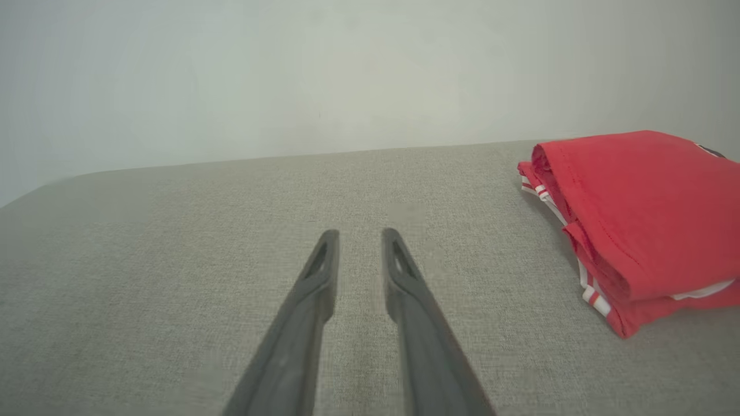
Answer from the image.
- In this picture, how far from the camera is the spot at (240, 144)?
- 60.8 centimeters from the camera.
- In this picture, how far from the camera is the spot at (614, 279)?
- 16.9 centimeters from the camera.
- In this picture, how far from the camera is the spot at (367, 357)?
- 17.3 centimeters from the camera.
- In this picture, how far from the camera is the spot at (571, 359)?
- 16.0 centimeters from the camera.
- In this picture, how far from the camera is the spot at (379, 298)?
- 20.3 centimeters from the camera.
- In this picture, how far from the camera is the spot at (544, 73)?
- 48.5 centimeters from the camera.
